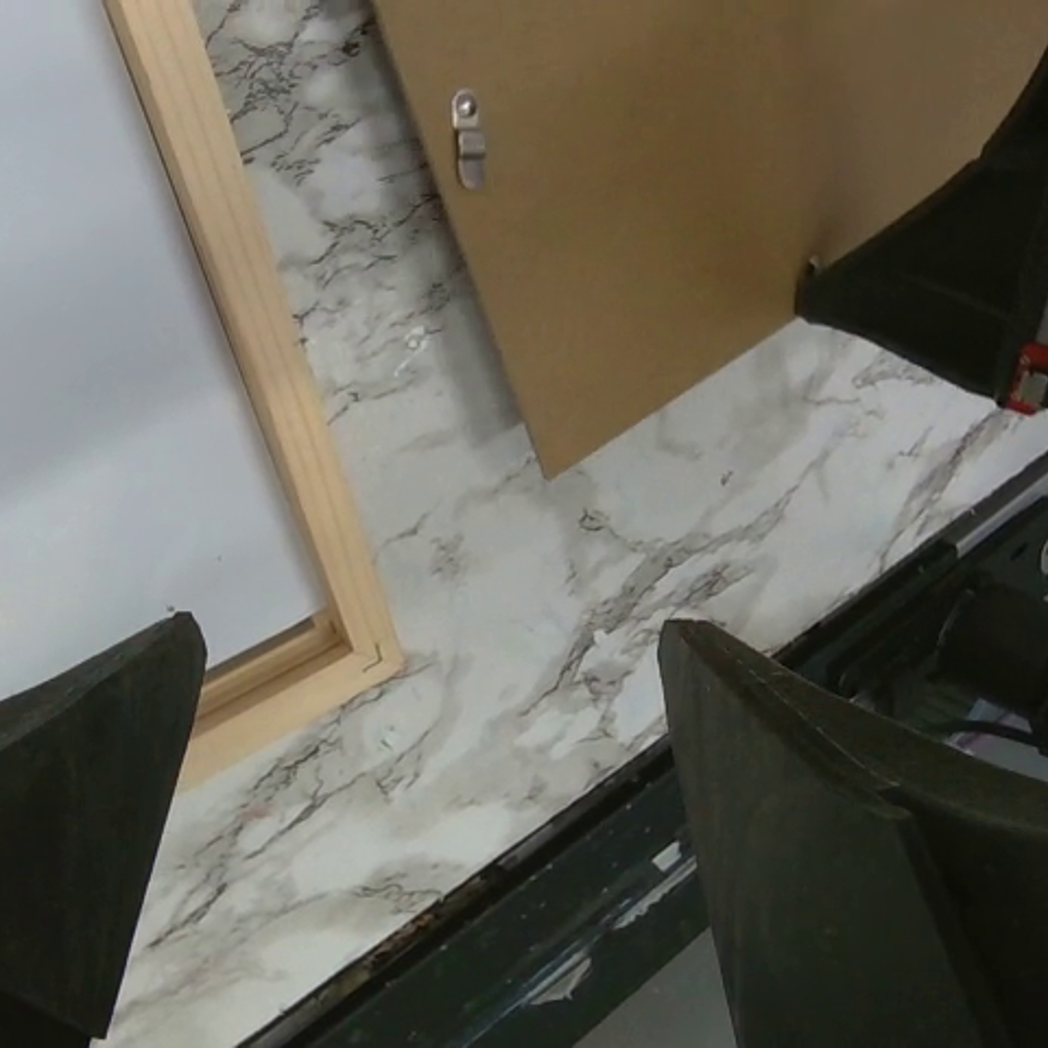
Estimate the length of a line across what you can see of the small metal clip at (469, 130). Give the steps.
Actual size ~ 2.5 cm
Edges: (465, 90), (475, 187)
Size in pixels = sqrt((475 - 465)**2 + (187 - 90)**2) = 98 px
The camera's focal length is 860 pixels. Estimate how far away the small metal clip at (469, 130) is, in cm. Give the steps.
Distance = focal length * actual size / size in pixels = 860 * 2.5 / 98 = 21.9 cm
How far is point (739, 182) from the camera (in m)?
0.28
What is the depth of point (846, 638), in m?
0.43
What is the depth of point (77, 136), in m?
0.19
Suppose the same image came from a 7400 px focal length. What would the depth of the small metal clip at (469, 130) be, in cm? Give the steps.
Distance = focal length * actual size / size in pixels = 7400 * 2.5 / 98 = 188.8 cm
